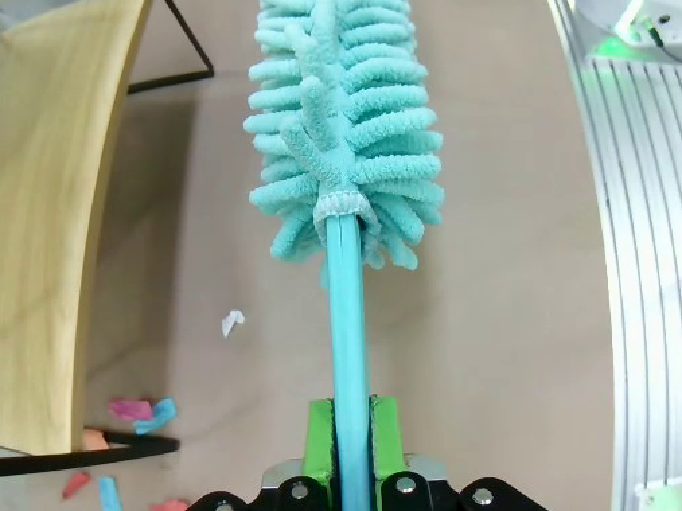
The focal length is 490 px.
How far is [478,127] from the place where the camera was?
0.46 m

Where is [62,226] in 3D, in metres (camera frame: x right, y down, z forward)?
(-0.196, -0.023, 0.307)

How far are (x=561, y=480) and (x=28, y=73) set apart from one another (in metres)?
0.60

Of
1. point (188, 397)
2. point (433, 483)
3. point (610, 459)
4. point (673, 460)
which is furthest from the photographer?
point (673, 460)

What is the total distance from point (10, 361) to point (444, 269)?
0.36 meters

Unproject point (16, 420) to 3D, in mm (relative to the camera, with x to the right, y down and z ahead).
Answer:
(-225, 111, 272)

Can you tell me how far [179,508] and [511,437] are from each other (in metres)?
0.30

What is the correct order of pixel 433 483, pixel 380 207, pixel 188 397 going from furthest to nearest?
pixel 188 397 > pixel 380 207 > pixel 433 483

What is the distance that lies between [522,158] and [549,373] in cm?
20.2

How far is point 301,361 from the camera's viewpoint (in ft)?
1.38

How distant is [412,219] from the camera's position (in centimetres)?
15.0

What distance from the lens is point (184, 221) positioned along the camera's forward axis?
0.48 m

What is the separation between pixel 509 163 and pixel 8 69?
49.4cm

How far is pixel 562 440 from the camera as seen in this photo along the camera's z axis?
0.37 metres

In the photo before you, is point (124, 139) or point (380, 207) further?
point (124, 139)

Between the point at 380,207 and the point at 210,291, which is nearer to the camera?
the point at 380,207

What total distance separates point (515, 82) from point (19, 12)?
0.94m

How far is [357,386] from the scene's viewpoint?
13.0 cm

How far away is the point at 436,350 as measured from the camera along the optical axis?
40.6 cm

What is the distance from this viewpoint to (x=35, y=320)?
290 millimetres

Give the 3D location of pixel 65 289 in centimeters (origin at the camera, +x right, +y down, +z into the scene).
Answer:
(-18.6, 2.1, 29.2)

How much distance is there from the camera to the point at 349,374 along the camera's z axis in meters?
0.13
